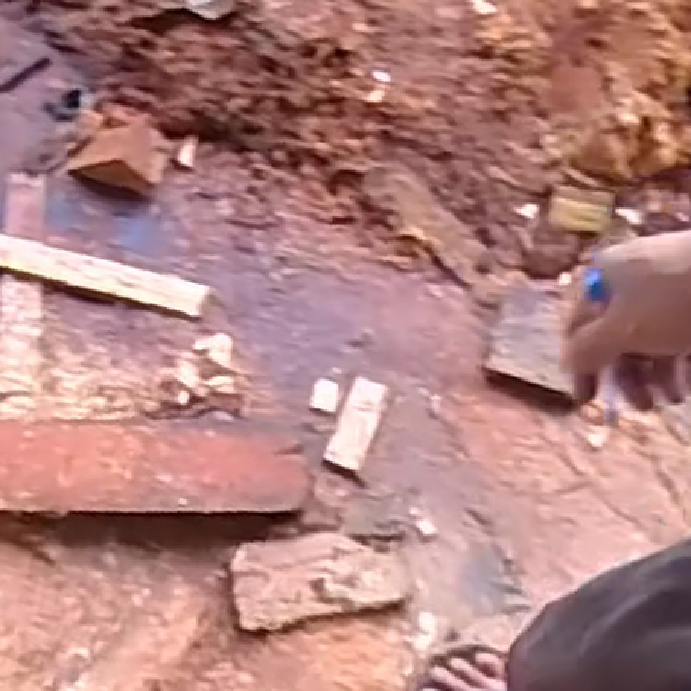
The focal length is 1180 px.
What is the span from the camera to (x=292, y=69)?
1.549m

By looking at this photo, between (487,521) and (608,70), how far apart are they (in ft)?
1.911

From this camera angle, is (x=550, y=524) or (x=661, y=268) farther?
(x=550, y=524)

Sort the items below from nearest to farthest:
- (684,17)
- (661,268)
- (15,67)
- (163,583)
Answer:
1. (661,268)
2. (163,583)
3. (684,17)
4. (15,67)

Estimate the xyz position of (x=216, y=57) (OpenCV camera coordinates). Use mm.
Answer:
(-174, -392, 1567)

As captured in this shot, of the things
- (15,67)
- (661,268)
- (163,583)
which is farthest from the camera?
(15,67)

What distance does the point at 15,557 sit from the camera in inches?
52.14

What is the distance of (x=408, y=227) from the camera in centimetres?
154.6

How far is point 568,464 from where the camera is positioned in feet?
4.730

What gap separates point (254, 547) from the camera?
52.69 inches

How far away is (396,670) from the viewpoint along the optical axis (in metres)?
1.326

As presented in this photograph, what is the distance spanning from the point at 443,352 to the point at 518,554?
0.268 meters

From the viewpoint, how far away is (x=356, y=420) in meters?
1.443

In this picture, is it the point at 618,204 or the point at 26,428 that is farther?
the point at 618,204

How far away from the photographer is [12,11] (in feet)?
5.625

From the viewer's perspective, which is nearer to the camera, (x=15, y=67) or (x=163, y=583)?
(x=163, y=583)

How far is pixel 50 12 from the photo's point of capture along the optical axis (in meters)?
1.681

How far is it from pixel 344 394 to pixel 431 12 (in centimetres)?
53.1

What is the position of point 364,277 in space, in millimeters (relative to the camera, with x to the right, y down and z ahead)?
(24, -89, 1543)

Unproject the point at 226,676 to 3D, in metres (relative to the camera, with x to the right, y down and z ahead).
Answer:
(-0.129, 0.353, 1.293)

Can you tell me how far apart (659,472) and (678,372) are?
822 millimetres

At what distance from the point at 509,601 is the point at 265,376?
38.7 centimetres

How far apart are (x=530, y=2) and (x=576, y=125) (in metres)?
0.175
